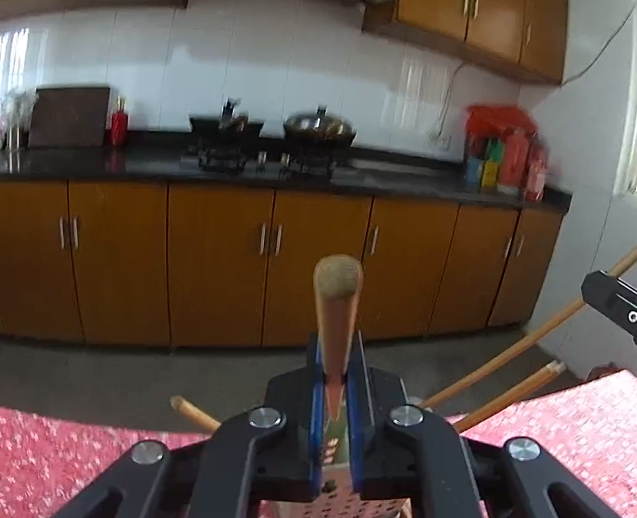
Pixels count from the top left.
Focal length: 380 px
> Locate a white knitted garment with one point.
This photo doesn't show any white knitted garment.
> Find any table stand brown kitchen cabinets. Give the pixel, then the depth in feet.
212,268, 4 feet
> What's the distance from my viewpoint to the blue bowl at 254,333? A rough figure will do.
There isn't a blue bowl in this view.
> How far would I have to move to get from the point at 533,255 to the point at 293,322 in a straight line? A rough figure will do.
around 4 feet
